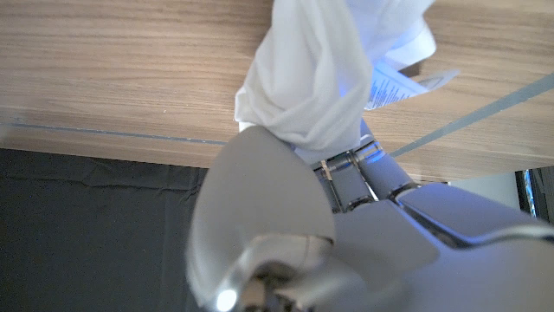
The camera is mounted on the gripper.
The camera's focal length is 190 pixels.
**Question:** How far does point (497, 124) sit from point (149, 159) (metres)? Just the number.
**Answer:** 0.679

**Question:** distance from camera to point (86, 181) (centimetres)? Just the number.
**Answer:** 69.4

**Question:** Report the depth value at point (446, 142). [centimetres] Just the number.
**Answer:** 23.5

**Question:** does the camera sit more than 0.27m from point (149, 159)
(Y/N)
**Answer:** Y

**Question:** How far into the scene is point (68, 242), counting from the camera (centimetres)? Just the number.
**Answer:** 68.8

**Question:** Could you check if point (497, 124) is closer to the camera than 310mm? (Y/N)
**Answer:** Y

